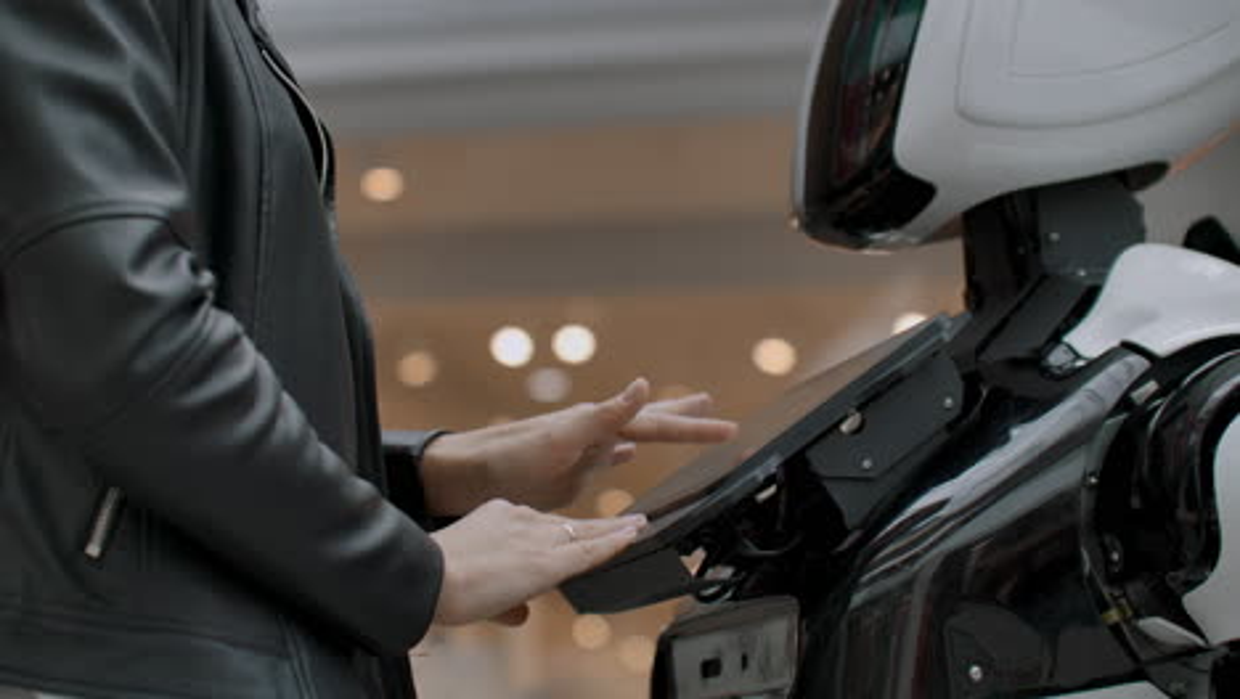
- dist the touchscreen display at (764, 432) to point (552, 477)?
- Approximately 0.18 metres.
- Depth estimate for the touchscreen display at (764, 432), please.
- 1.62 metres.
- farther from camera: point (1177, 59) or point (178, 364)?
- Point (1177, 59) sits farther back.
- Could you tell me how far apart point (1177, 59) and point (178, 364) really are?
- Roughly 0.84 metres.
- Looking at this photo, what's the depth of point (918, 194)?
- About 1.70 metres.
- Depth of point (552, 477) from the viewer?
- Point (552, 477) sits about 1.68 metres away.
